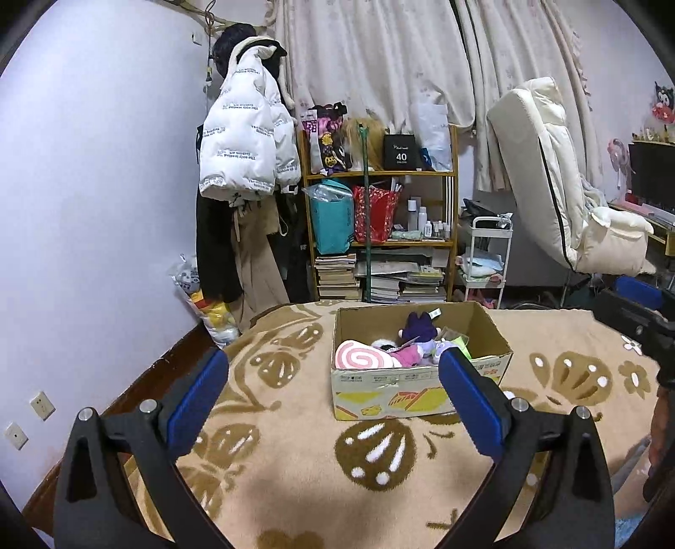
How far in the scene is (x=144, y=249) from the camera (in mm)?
899

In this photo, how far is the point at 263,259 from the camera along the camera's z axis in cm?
117.1

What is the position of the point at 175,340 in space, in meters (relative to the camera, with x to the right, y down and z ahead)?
(-0.790, 0.320, 1.095)

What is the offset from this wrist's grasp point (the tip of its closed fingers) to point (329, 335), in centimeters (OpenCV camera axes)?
(-0.9, 9.3, 42.3)

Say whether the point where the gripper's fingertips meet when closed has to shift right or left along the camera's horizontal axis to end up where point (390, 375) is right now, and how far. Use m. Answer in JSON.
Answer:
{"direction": "right", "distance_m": 0.066}

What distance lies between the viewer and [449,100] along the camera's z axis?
38.70 inches

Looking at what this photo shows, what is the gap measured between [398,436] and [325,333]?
0.960 feet

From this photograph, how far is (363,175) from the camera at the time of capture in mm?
1066

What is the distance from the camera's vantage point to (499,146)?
1.000 m

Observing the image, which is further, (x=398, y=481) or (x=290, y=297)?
(x=290, y=297)

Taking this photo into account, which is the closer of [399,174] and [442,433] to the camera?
[442,433]

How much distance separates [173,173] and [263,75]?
0.615m

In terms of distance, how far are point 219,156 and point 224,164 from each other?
0.042 meters

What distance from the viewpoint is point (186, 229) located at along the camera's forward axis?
3.692ft

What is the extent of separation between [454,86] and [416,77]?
204mm

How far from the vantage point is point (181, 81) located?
894 millimetres

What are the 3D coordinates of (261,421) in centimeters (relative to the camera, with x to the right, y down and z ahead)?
(-11.1, 22.3, 34.4)

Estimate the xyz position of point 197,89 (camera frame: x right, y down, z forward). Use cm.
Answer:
(-76.1, -103.3, 102.0)

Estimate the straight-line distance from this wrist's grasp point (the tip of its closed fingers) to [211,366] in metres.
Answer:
0.063

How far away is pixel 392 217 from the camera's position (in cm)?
116.0

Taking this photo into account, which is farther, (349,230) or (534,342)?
(349,230)

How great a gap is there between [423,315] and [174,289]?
3.719 ft

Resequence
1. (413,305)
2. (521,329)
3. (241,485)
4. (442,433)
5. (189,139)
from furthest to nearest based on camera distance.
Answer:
(189,139) → (521,329) → (413,305) → (442,433) → (241,485)

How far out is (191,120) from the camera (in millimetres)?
1042

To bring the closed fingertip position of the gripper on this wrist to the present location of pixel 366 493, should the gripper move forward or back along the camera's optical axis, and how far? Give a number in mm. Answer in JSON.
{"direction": "forward", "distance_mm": 98}

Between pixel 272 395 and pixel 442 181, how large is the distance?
1.307 metres

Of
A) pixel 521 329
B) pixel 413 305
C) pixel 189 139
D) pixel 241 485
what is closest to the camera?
pixel 241 485
